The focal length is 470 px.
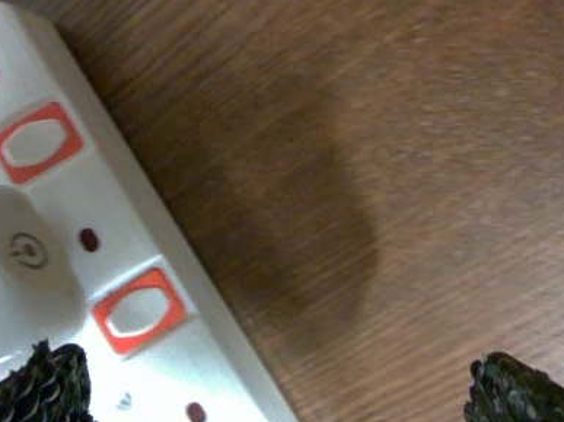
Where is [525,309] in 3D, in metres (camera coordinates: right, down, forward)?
(0.068, 0.027, 0.131)

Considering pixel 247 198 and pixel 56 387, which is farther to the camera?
pixel 247 198

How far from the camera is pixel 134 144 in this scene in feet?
0.50

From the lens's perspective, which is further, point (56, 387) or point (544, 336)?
point (544, 336)

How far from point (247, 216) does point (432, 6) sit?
3.17 inches

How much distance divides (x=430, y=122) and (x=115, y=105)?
0.10 meters

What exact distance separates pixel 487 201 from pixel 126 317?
0.10 metres

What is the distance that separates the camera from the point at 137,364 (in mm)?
131

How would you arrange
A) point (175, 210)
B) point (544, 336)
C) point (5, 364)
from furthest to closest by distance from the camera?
1. point (175, 210)
2. point (544, 336)
3. point (5, 364)

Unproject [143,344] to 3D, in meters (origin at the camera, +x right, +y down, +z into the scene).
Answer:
(-0.038, 0.037, 0.131)

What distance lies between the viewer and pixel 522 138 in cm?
12.7

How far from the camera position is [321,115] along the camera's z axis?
5.46 inches

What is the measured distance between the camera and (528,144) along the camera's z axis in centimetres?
12.7

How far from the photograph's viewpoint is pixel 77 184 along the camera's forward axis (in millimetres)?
131

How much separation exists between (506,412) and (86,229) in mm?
109

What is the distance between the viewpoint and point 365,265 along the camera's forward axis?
0.14 meters

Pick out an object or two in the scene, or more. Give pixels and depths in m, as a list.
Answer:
- socket [191,374]: 0.131 m

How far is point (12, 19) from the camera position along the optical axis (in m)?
0.14
